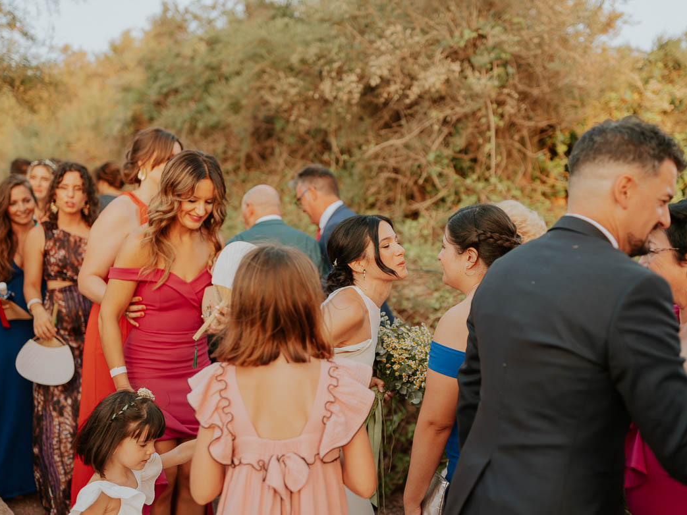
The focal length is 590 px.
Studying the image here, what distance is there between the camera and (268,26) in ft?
36.3

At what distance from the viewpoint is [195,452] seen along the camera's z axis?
6.80ft

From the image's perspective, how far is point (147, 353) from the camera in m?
3.20

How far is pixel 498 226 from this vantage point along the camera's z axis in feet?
9.17

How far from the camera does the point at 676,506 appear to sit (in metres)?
2.35

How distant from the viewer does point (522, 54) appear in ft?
27.3

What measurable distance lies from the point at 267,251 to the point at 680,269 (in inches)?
66.0

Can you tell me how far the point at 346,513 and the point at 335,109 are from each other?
8586 millimetres

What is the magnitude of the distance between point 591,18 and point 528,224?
5815 millimetres

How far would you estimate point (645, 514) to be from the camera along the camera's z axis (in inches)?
97.0

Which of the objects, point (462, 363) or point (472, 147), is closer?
point (462, 363)

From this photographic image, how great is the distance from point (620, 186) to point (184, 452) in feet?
7.60

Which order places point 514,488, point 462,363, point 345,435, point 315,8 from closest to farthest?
point 514,488, point 345,435, point 462,363, point 315,8

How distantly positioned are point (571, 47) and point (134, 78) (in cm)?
976

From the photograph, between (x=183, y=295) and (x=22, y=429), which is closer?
(x=183, y=295)

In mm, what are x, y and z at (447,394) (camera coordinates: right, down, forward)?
(439, 579, 2477)

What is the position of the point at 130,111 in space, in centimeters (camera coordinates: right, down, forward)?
(-489, -335, 1365)

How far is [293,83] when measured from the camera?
1043cm

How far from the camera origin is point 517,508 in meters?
1.73

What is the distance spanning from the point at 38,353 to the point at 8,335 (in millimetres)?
916

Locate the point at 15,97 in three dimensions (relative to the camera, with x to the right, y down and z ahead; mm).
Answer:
(-5716, -2796, 10420)

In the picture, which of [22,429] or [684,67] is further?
[684,67]

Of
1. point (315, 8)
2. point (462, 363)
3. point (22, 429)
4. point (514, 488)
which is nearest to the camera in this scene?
point (514, 488)
